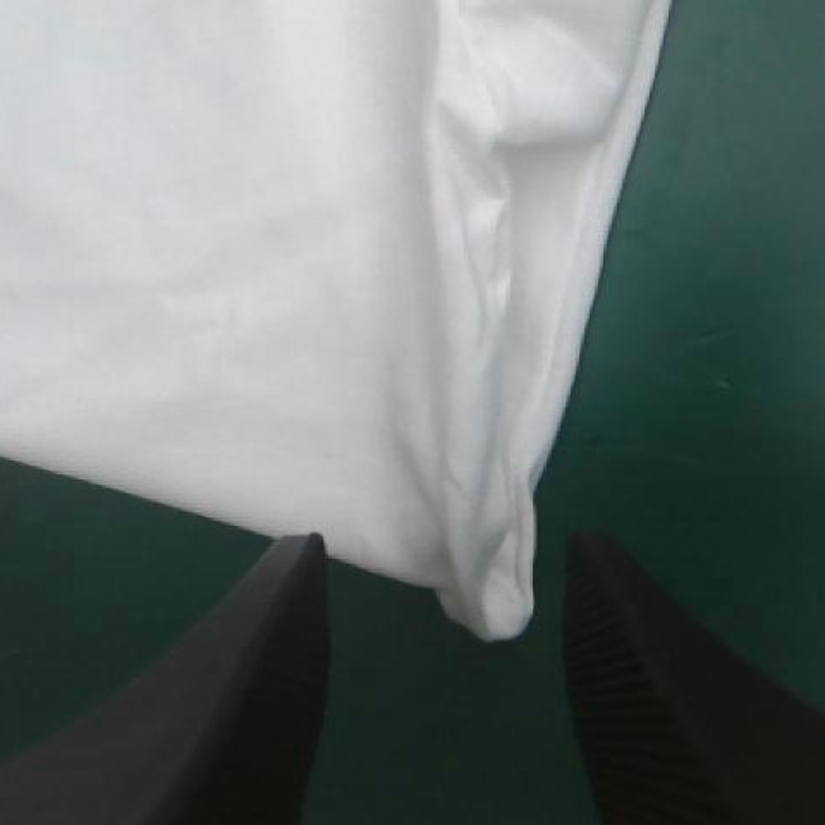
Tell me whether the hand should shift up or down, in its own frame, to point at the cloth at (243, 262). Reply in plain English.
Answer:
In the gripper's own frame, the vertical direction toward the cloth at (243, 262) is up.
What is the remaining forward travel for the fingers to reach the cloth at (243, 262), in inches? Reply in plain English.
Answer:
Measured along the approach axis, the fingertips are short of the cloth at (243, 262) by 2.9 inches.
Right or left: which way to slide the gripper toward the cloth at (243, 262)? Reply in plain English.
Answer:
Relative to my fingers, the cloth at (243, 262) is on my left.
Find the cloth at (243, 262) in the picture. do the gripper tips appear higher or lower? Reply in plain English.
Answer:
The gripper tips are lower in the picture.
